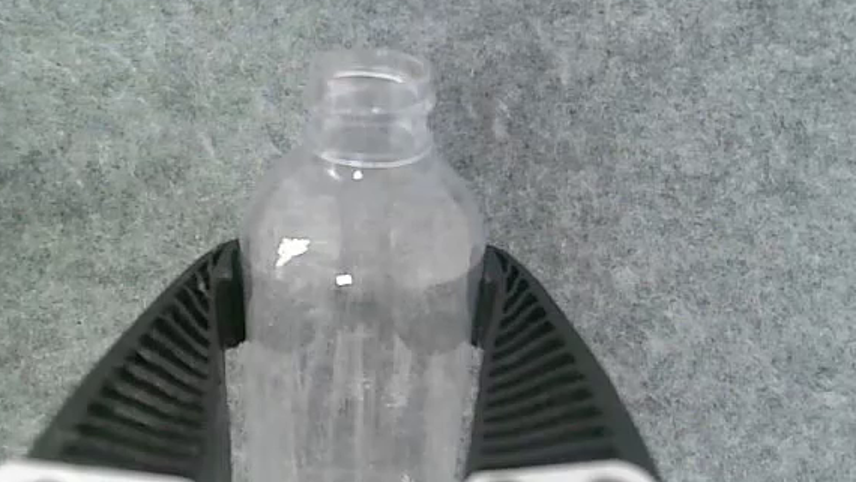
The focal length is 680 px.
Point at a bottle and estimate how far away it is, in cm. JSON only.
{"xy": [364, 239], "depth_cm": 12.4}
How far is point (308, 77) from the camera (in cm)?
23.3
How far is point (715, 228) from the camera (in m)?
0.230
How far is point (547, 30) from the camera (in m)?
0.242
